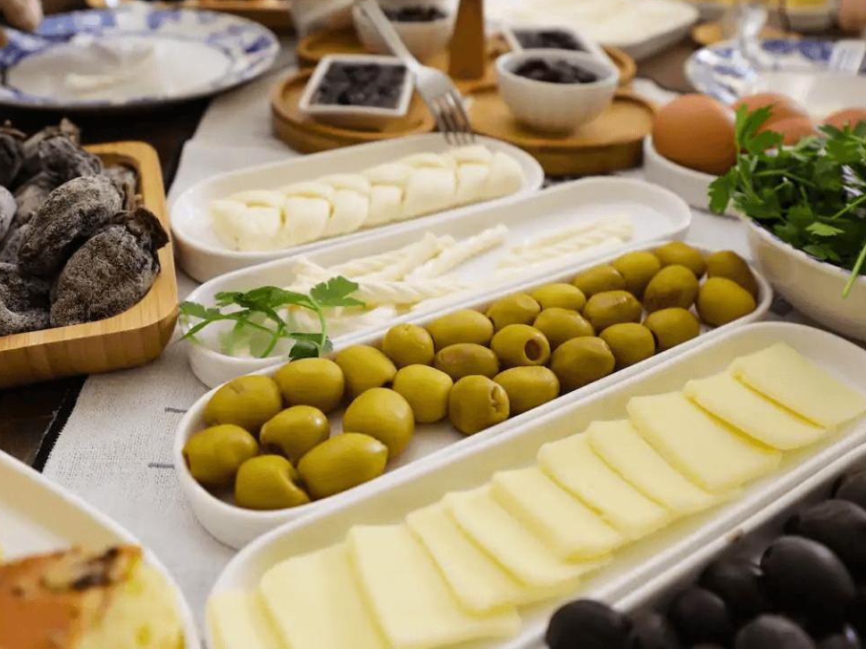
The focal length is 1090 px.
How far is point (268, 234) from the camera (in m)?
0.578
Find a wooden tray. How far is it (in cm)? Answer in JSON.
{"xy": [29, 348], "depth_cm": 47.1}
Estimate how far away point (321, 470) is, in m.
0.429
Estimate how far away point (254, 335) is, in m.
0.502
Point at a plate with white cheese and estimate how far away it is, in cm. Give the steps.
Position in the image: (449, 262)
Opposite edges: (187, 342), (672, 195)
Size in the image = sqrt((672 - 187)^2 + (342 - 195)^2) = 507 px
Physical size ≈ 27.4 cm
Depth = focal length * physical size / size in the image = 1090 * 27.4 / 507 = 58.9 cm
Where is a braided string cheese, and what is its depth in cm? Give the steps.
Position in the image: (362, 198)
Opposite edges: (213, 227), (520, 167)
Size in the image = sqrt((520 - 213)^2 + (227 - 167)^2) = 313 px
Physical size ≈ 17.8 cm
Depth = focal length * physical size / size in the image = 1090 * 17.8 / 313 = 62.0 cm
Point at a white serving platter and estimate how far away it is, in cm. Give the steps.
Position in the image: (424, 436)
Opposite edges: (193, 508), (769, 292)
Size in the image = sqrt((769 - 193)^2 + (508 - 292)^2) = 615 px
Physical size ≈ 25.0 cm
Depth = focal length * physical size / size in the image = 1090 * 25.0 / 615 = 44.3 cm
